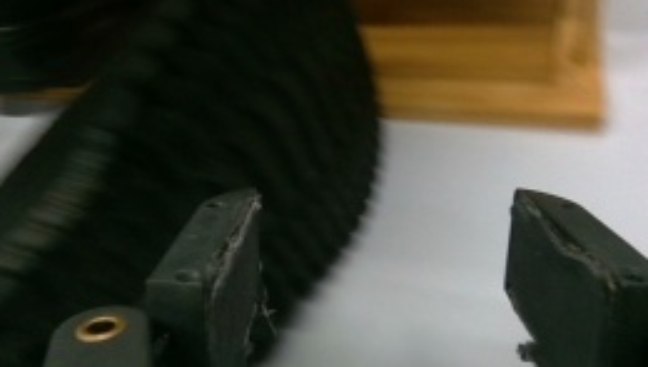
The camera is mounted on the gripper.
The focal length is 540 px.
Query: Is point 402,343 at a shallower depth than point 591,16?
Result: Yes
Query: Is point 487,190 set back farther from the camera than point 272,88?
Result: Yes
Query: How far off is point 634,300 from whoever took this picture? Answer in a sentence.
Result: It's about 6.7 cm away.
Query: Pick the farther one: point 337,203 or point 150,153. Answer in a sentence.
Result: Point 337,203 is farther.
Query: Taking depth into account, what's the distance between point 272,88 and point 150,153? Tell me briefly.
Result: Roughly 4.5 cm in a straight line.
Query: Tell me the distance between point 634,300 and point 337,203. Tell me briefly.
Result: 12.0 cm
